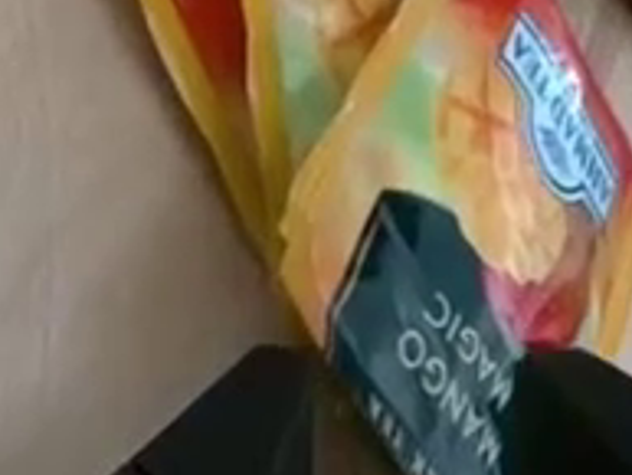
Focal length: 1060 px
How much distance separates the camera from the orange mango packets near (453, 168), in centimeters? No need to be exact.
Somewhere near 12 centimeters.
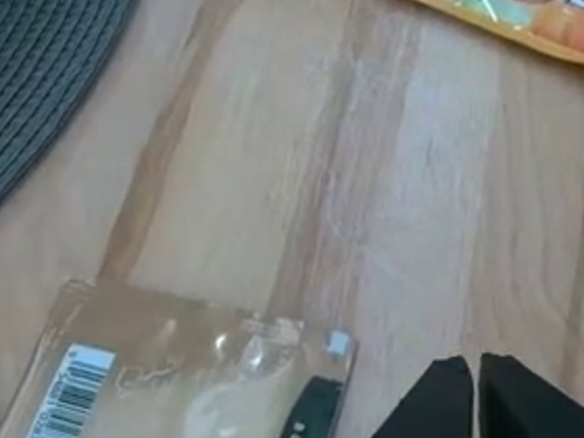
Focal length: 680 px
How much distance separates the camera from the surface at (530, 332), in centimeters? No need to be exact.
Somewhere near 14 centimeters.
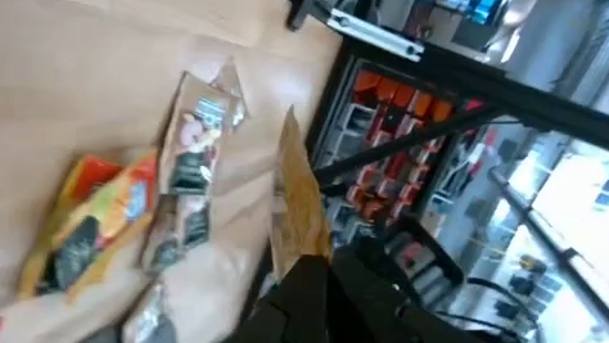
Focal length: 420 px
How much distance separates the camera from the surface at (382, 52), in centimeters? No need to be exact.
Somewhere near 59 centimeters.
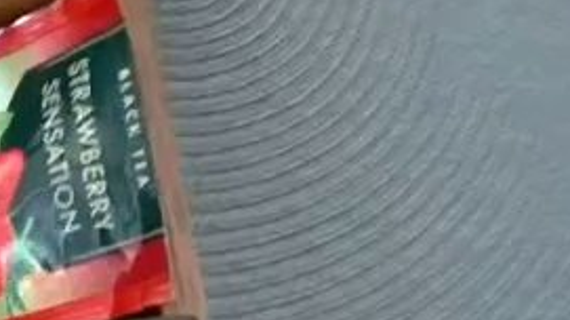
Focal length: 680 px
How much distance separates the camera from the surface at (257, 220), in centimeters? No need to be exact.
Somewhere near 18 centimeters.
